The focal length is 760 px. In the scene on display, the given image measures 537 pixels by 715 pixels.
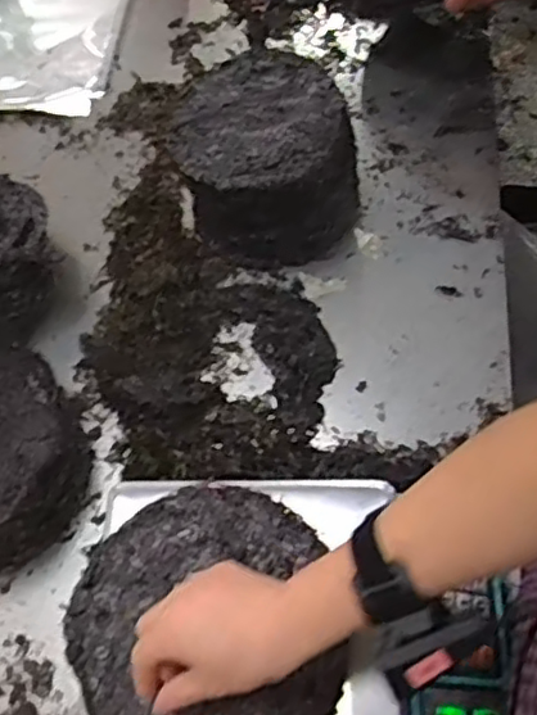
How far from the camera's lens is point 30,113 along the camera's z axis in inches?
42.50

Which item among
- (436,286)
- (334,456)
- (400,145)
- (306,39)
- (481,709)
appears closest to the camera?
(481,709)

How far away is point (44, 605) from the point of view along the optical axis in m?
0.779

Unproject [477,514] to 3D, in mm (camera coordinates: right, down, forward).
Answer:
(113, 83, 421)

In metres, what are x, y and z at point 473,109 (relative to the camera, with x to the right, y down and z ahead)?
(0.271, -0.328, 0.967)

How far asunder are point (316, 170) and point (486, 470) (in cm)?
46.8

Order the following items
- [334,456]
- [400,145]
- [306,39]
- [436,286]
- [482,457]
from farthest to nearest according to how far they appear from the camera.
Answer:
[306,39] > [400,145] > [436,286] > [334,456] > [482,457]

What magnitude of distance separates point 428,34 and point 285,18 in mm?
217

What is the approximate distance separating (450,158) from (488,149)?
0.051 m

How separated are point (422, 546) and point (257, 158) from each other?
19.54 inches

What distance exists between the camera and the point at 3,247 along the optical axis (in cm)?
81.9

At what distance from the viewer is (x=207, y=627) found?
0.491 m

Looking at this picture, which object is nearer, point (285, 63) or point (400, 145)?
point (285, 63)

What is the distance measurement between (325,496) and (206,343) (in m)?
0.309

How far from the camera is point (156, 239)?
3.031 feet

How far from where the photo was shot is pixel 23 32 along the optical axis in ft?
4.013

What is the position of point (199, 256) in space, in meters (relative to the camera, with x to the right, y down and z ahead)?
(-0.085, -0.127, 0.928)

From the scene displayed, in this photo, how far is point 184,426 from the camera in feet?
2.711

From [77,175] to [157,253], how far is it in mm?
204

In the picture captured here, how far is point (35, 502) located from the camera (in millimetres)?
770

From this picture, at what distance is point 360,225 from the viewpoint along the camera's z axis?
916 mm

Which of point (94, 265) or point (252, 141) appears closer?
point (252, 141)
